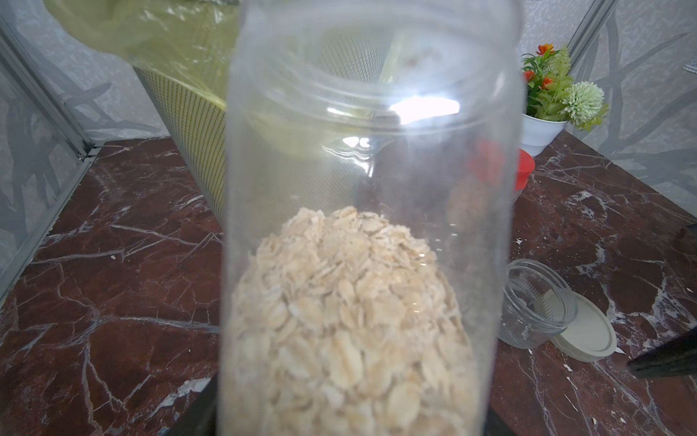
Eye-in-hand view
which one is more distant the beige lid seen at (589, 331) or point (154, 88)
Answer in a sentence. Measured from the camera, the farther of the beige lid seen at (589, 331) and point (154, 88) is the beige lid seen at (589, 331).
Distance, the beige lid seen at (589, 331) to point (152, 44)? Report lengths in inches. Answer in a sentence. The real-world distance between the beige lid seen at (589, 331) and point (152, 44) is approximately 19.2 inches.
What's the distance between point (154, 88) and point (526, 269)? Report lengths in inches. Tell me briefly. The distance of point (154, 88) from point (526, 269) is about 16.2 inches.
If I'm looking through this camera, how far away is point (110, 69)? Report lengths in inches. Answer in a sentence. The estimated depth of point (110, 69) from the camera is 17.7 inches.
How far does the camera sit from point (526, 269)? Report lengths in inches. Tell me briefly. The camera is separated from point (526, 269) by 11.8 inches.
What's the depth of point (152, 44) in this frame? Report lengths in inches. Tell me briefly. The camera depth at point (152, 44) is 5.1 inches.
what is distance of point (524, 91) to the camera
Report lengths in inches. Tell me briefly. Point (524, 91) is at a depth of 18.5 inches.
